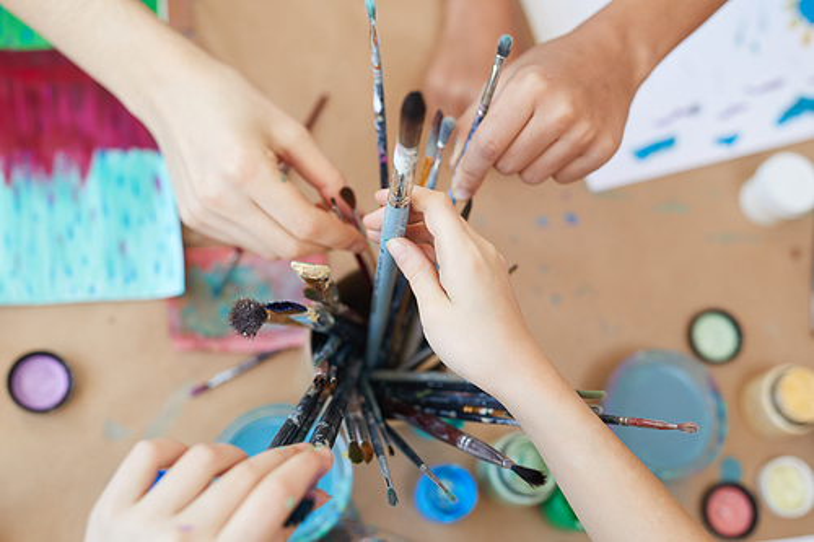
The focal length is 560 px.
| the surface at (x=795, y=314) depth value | 49.6 cm |
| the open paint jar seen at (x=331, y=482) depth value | 39.4 cm |
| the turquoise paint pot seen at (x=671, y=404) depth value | 46.0 cm |
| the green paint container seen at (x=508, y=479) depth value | 39.6 cm |
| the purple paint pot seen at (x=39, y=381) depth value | 41.5 cm |
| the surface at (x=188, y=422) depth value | 42.2 cm |
